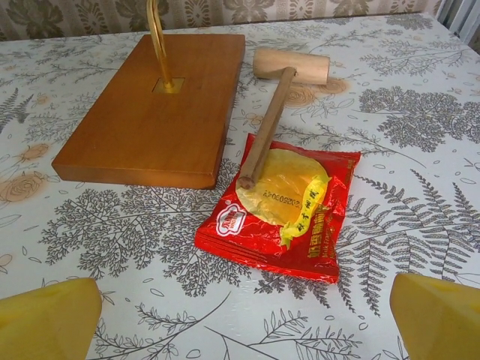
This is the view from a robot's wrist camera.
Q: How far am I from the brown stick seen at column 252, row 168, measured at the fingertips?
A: Around 97 mm.
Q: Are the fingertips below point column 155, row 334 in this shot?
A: No.
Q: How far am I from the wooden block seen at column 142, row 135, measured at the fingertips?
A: Around 169 mm.
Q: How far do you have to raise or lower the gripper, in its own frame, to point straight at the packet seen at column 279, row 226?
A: 28 mm down.
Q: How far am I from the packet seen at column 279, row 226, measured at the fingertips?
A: Around 84 mm.
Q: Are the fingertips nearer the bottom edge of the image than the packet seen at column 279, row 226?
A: Yes.
